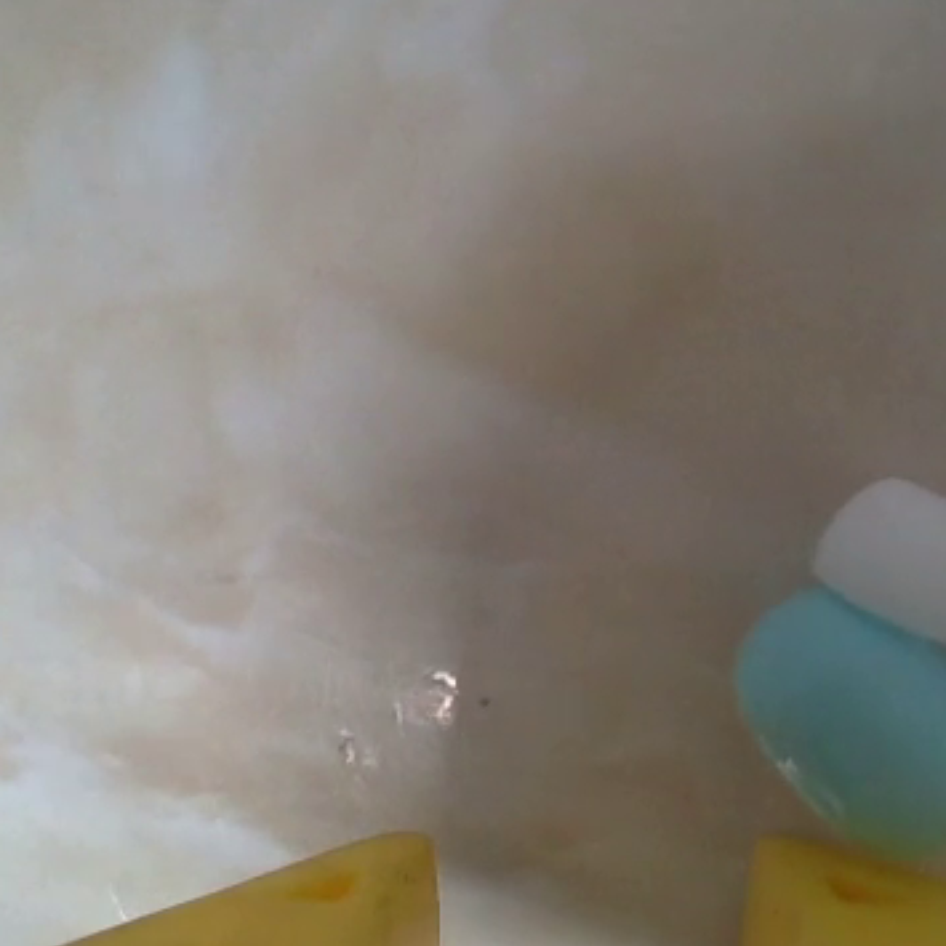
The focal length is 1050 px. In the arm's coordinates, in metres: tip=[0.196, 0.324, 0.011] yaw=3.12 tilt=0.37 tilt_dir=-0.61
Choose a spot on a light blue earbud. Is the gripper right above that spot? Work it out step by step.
Light blue earbud: at (875, 723)
Spot straight below the gripper: (607, 863)
Gap right in the image ≈ 0.023 m
Gap up in the image ≈ 0.018 m
Image right, in the arm's axes = (cos(yaw), sin(yaw)) = (cos(3.12), sin(3.12)) = (-1.000, 0.022)
Image up, in the arm's axes = (-sin(yaw), cos(yaw)) = (-0.022, -1.000)
Move = gap right × image right + gap up × image up = 0.023 × (-1.000, 0.022) + 0.018 × (-0.022, -1.000) = (-0.023, -0.017) m
New position = tip + move = (0.196, 0.324) + (-0.023, -0.017) = (0.173, 0.307) m
Distance to move = √((-0.023)² + (-0.017)²) = 0.029 m
Lined up (within 0.02 m)? 0.029 ≥ 0.02, so no
